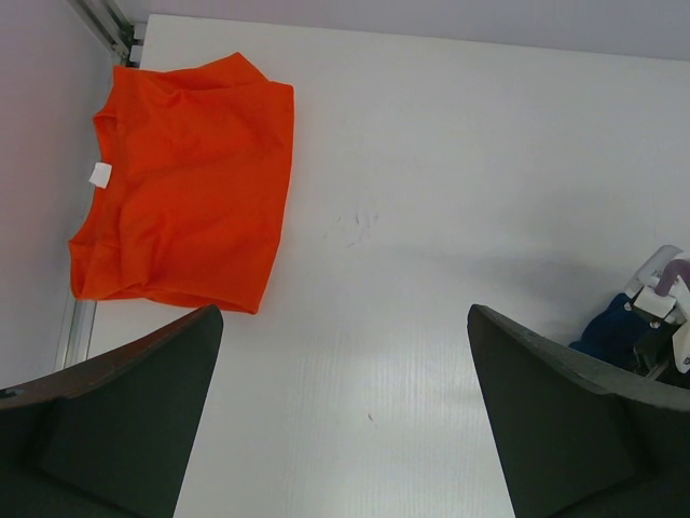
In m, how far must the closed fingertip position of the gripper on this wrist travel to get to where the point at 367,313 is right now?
0.29

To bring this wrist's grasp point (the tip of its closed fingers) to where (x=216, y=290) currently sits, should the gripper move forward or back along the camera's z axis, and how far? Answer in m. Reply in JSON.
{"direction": "forward", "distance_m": 0.263}

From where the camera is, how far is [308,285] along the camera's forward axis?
445mm

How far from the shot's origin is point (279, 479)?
16.40 inches

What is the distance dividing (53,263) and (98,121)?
6.35 inches

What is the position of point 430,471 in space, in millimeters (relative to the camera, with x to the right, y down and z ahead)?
(83, 204, 418)

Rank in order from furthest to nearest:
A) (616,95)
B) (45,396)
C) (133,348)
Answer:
(616,95)
(133,348)
(45,396)

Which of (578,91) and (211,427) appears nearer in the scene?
(211,427)

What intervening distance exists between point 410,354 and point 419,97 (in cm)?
28.4

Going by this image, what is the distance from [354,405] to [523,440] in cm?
34.0

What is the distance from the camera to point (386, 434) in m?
0.42

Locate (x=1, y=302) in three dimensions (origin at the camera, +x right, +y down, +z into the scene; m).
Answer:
(-0.317, 0.034, 0.383)

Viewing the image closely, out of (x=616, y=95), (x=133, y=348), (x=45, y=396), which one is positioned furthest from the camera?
(x=616, y=95)

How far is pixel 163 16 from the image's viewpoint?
0.49m

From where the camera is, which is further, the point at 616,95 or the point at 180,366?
the point at 616,95

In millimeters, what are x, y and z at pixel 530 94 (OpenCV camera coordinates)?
(208, -194, 477)

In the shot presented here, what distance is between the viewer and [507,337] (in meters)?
0.12

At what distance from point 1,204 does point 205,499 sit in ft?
1.10

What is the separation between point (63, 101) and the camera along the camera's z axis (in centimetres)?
44.0

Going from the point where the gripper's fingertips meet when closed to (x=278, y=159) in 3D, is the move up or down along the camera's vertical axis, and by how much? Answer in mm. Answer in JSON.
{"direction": "up", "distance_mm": 128}

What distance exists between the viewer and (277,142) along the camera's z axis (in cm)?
44.1

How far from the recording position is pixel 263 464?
1.373 ft

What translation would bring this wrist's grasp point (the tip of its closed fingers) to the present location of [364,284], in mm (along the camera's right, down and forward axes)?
(20, 2, 296)

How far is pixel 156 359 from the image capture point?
10.2 cm

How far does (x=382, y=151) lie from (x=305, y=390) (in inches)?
10.51

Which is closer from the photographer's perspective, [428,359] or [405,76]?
[428,359]

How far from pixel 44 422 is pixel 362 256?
392mm
